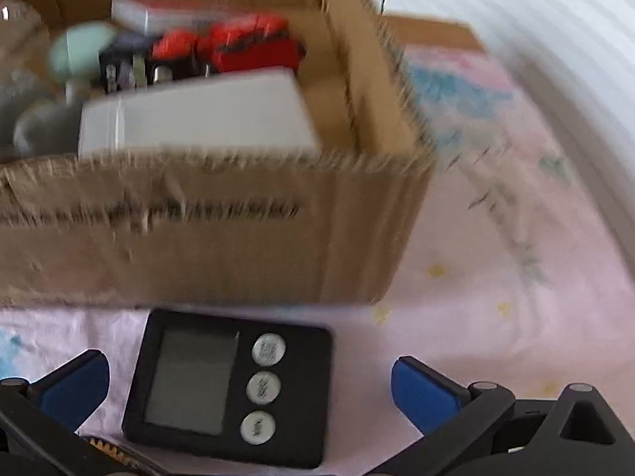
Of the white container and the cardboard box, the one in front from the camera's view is the cardboard box.
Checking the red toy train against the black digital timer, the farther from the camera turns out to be the red toy train.
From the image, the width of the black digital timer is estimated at 6.8 cm.
